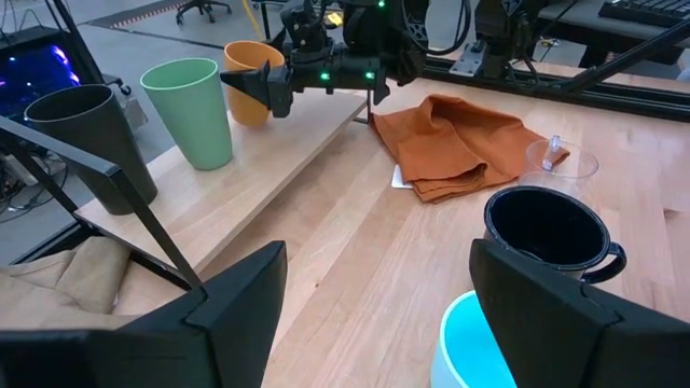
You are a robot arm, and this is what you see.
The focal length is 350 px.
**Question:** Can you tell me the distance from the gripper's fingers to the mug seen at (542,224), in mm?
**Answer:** 317

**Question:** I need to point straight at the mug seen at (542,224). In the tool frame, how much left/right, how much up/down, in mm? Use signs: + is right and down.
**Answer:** [192, 95]

